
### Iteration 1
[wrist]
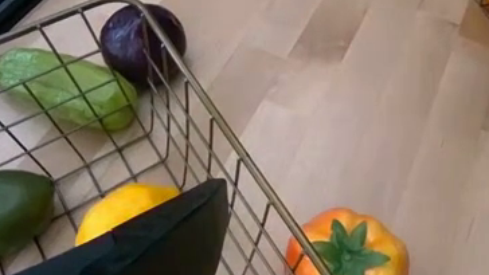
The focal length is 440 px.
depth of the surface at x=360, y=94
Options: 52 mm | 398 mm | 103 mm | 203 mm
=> 398 mm

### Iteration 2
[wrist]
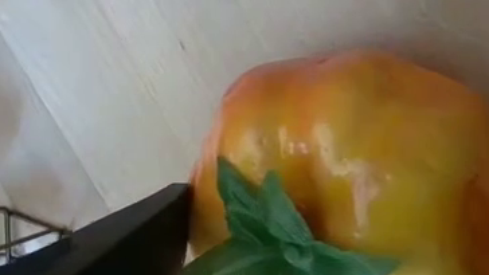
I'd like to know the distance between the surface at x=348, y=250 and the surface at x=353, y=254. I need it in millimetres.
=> 2 mm
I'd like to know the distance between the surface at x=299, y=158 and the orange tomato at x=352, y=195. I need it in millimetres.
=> 13 mm
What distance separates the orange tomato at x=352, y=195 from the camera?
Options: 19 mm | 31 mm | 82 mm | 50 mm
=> 82 mm

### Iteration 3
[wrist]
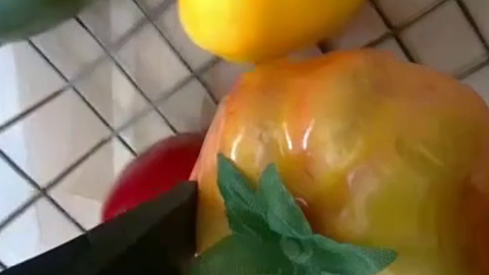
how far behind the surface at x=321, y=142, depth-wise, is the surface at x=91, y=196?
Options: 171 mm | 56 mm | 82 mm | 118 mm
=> 171 mm
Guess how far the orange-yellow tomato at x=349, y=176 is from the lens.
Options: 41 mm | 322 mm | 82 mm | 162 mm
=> 82 mm
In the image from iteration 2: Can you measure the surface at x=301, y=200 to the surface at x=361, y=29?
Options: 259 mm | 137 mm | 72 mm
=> 72 mm
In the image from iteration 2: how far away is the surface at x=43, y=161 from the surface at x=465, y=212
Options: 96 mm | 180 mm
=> 180 mm
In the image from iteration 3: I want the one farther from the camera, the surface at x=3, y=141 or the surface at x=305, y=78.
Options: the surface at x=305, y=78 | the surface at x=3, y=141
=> the surface at x=3, y=141
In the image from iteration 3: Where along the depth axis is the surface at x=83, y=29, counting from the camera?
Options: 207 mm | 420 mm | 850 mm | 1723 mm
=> 207 mm
